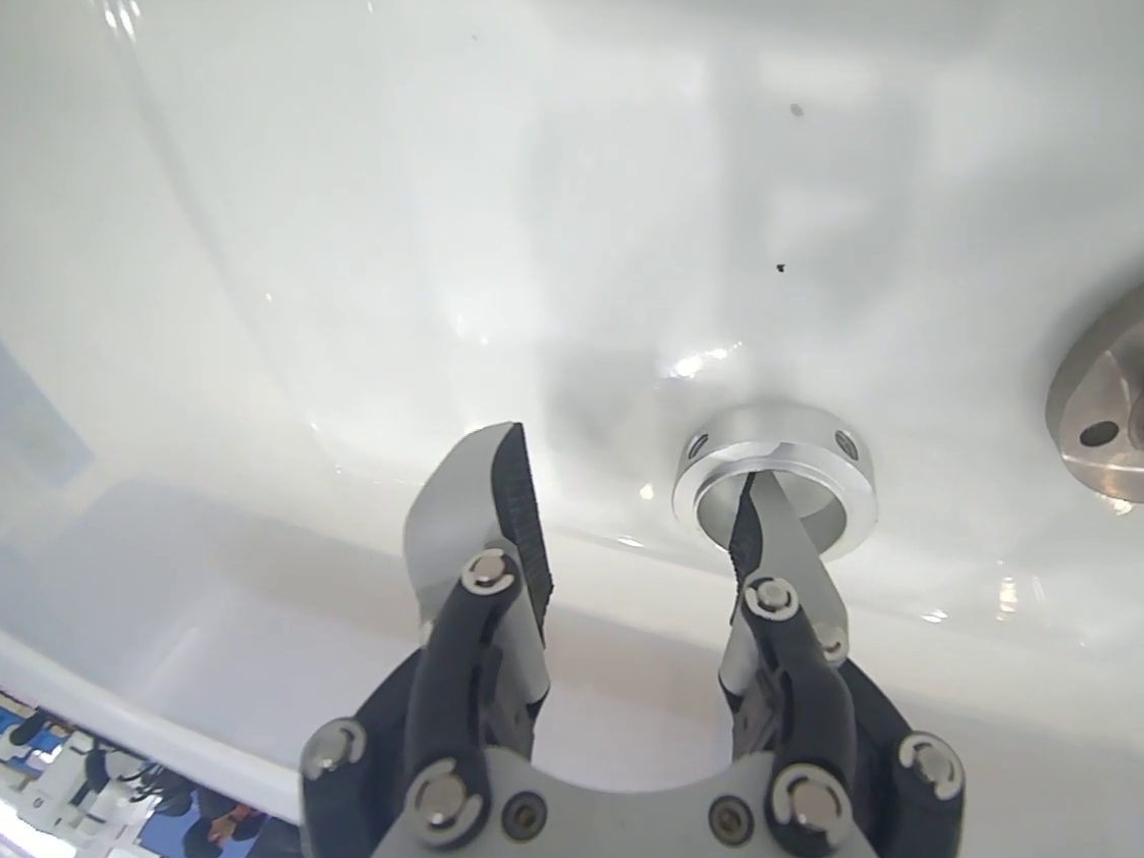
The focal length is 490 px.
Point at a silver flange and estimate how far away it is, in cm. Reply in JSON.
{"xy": [821, 465], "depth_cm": 10.8}
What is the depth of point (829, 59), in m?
0.068
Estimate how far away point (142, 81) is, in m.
0.092
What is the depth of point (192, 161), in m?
0.104
